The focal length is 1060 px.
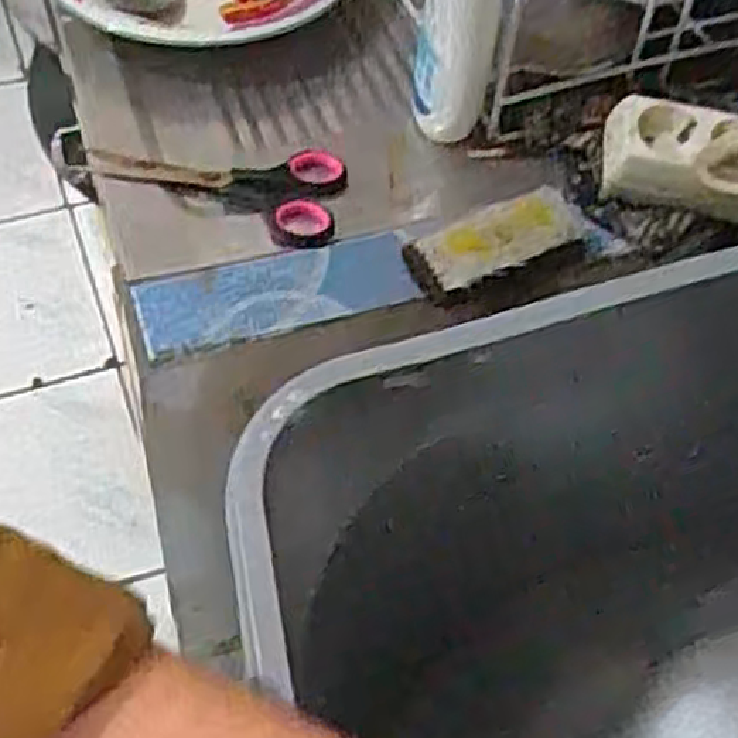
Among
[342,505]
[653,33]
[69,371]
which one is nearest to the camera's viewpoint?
[342,505]

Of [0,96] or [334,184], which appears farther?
[0,96]

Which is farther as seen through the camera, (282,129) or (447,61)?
(282,129)

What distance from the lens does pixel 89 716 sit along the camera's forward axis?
0.838ft

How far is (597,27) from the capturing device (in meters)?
0.614

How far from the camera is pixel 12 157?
164.4 cm

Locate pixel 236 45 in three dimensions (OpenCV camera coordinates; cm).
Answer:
(-8.1, -19.8, 64.2)

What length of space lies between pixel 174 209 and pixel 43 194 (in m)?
1.060

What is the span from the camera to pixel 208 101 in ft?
2.223

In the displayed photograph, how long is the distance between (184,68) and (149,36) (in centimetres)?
3.5

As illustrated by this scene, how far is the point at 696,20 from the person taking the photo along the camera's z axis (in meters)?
0.642

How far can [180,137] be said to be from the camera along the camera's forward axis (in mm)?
700

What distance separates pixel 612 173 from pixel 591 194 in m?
0.023

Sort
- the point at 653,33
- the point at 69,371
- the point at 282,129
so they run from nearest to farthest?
the point at 653,33 < the point at 282,129 < the point at 69,371

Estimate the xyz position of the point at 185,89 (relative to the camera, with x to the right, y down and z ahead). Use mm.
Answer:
(-117, -179, 671)

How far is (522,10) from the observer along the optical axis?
0.583m

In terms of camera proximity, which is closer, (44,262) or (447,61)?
(447,61)

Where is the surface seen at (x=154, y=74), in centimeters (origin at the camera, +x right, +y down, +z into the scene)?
(-13.6, -18.8, 66.7)

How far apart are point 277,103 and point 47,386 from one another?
2.714 feet

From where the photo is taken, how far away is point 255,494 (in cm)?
41.3

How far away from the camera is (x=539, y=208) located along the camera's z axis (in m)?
0.584

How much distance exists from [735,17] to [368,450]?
40.5 centimetres

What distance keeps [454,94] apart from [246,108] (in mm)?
151
